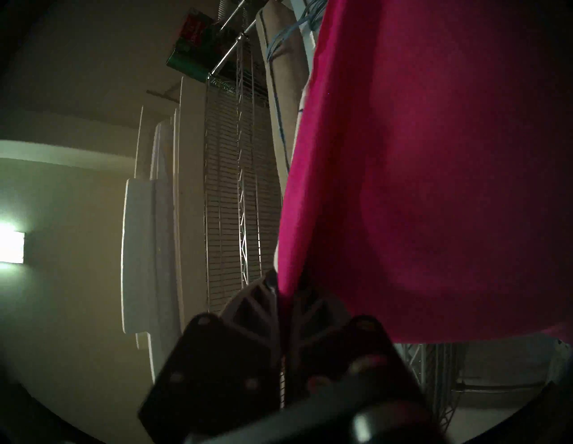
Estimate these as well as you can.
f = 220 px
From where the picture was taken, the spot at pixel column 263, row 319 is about 8 cm away.
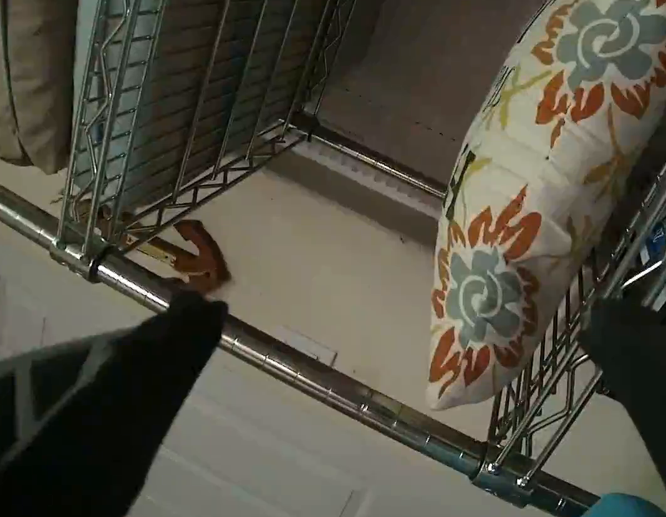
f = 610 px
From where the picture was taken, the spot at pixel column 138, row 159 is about 51 cm away.
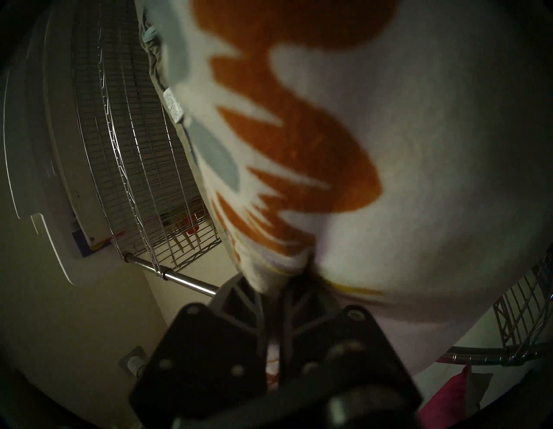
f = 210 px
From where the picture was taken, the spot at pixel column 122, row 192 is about 64 cm away.
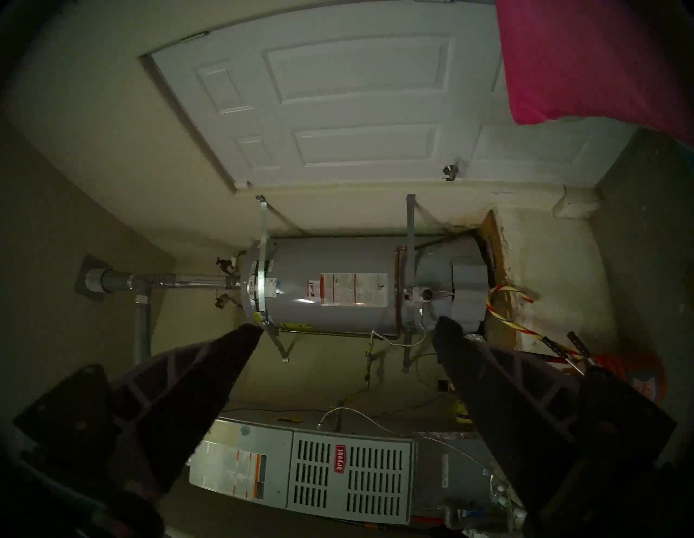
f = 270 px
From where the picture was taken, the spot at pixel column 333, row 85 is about 90 cm away.
